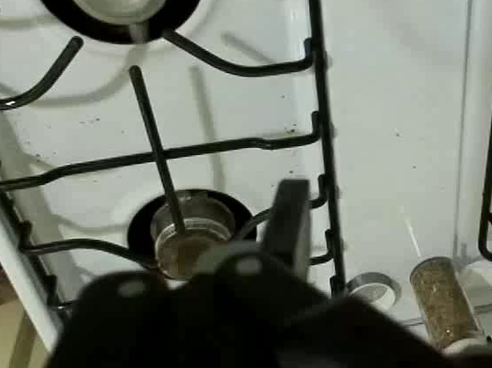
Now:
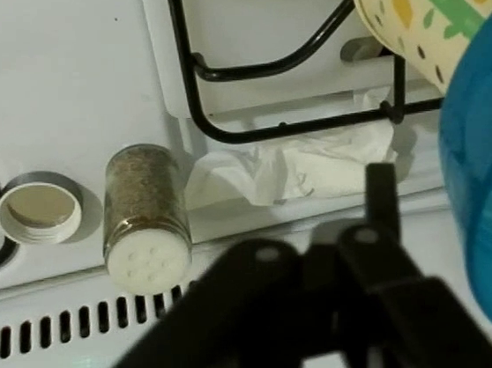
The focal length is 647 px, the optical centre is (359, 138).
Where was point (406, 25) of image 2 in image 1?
out of view
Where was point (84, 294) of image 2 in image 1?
hidden
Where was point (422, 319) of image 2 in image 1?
on the gripper
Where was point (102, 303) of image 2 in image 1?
hidden
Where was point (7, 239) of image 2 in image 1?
hidden
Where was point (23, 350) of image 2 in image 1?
out of view
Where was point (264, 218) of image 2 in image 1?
out of view
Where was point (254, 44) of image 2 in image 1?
out of view
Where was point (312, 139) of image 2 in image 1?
out of view
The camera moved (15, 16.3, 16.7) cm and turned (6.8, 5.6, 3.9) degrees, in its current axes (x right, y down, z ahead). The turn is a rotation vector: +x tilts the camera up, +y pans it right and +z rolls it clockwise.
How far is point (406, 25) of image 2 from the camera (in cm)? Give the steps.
Same point in image 1: out of view, so can't triangulate
Depth by eye: about 23.4 cm
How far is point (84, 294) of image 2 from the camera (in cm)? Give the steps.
Same point in image 1: hidden, so can't triangulate
Depth by eye: about 39.9 cm
